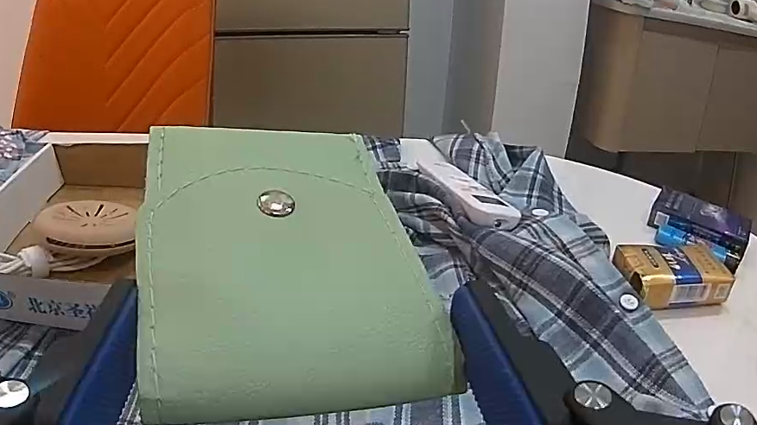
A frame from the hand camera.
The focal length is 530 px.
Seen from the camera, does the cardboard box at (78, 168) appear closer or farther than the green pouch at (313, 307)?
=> farther
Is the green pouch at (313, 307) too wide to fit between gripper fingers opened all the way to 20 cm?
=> No
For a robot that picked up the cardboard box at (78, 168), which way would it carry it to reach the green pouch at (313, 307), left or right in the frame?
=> right
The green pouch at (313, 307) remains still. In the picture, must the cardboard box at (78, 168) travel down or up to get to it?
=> down
